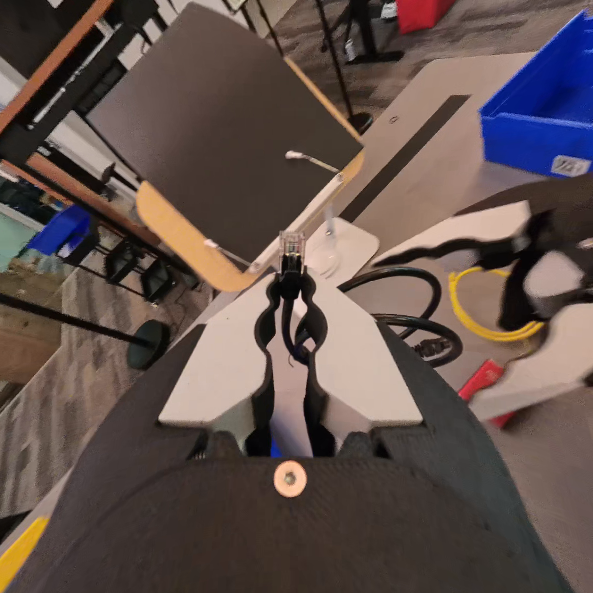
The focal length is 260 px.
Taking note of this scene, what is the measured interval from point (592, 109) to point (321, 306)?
2.212 ft

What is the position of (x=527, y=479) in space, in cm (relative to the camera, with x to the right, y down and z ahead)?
(26.5, 21.1, 29.8)

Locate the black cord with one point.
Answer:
[290, 282]

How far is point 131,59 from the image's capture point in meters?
2.519

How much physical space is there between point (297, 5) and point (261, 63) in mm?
5103

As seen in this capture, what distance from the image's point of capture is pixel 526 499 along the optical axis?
11.48 inches

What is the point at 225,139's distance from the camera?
415mm

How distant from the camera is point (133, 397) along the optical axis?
67mm

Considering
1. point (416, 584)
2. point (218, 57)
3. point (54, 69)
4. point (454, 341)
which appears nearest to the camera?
point (416, 584)

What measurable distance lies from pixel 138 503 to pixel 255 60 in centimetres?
54.8

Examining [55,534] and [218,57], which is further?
[218,57]

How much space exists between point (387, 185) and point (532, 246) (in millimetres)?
473

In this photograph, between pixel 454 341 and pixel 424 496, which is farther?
pixel 454 341

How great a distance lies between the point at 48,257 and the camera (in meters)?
4.411

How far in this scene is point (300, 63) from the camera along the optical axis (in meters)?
2.853

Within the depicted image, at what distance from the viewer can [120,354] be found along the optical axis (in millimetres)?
2073

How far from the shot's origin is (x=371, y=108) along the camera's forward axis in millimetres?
1900

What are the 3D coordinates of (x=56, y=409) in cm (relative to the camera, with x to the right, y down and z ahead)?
(-206.7, 98.2, 217.3)
